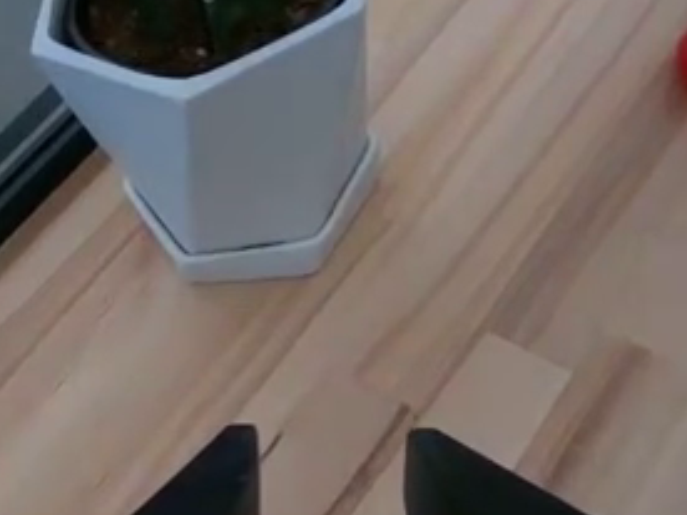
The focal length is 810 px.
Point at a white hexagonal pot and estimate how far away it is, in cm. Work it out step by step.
Pixel: (240, 145)
Edges: (58, 89), (363, 71)
Apparent size = sqrt((363 - 58)^2 + (89 - 71)^2) = 306 px
True size: about 12.2 cm
Distance from the camera = focal length * true size / apparent size = 810 * 12.2 / 306 = 32.3 cm
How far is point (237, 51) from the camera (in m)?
0.31
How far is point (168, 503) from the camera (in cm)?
8.1
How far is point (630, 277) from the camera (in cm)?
36.3
